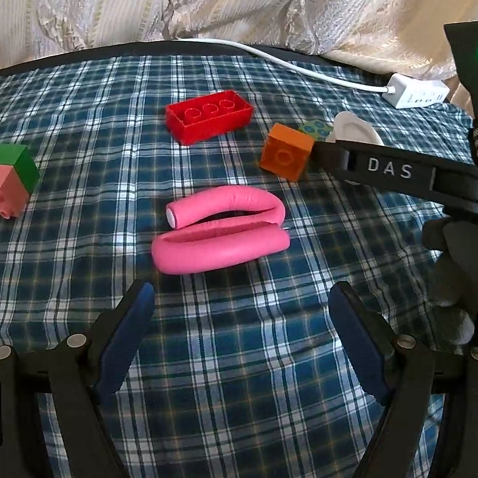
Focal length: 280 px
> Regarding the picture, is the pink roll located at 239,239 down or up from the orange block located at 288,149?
Down.
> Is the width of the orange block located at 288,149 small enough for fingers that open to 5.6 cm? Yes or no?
Yes.
